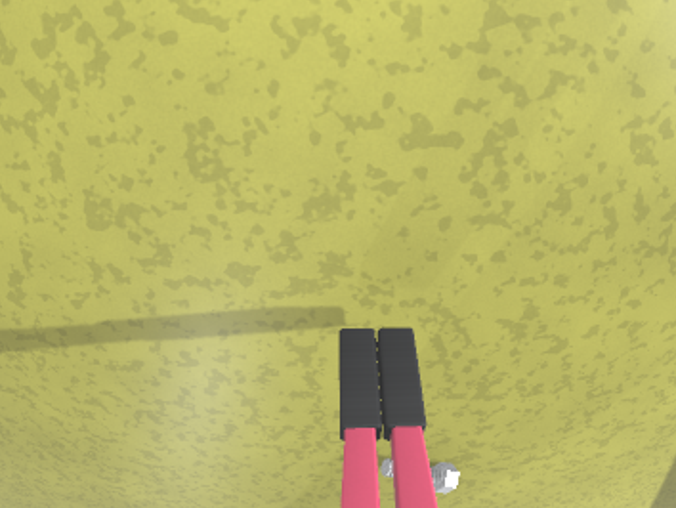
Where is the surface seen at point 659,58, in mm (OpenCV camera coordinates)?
(70, -45, 80)

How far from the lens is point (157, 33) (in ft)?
0.264

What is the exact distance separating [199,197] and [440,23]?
0.213 feet

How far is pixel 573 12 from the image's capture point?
0.250 ft

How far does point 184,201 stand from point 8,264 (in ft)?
0.217

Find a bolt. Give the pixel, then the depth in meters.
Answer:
(440,474), 0.186 meters

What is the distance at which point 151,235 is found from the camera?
112 mm

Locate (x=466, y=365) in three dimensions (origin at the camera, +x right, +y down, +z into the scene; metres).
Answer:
(0.043, 0.036, 0.145)

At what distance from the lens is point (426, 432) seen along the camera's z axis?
0.173 m

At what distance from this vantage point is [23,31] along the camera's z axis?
0.076 m

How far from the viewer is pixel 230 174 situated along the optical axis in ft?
0.334

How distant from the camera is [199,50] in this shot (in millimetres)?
83

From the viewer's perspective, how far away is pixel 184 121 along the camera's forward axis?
9.3cm
